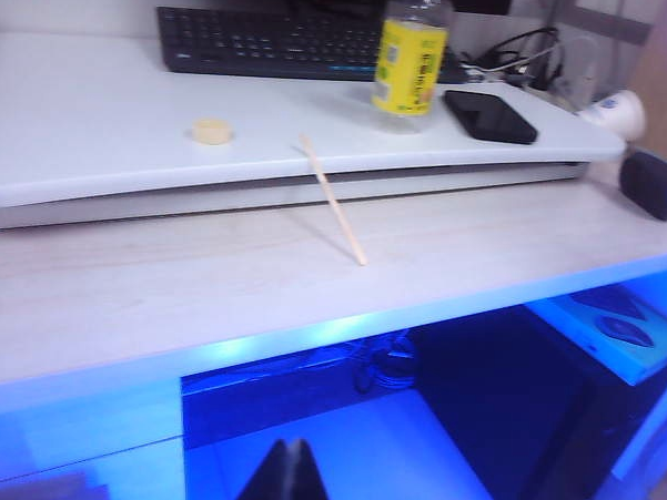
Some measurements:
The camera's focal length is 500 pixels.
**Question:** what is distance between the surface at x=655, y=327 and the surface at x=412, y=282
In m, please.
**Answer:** About 0.655 m

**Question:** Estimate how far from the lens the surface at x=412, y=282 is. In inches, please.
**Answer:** About 16.9 in

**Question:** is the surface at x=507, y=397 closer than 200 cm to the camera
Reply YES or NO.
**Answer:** YES

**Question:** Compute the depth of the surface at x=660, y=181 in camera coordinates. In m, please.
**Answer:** About 0.583 m

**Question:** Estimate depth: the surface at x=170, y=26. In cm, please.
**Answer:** About 69.8 cm

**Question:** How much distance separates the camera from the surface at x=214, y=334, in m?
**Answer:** About 0.348 m

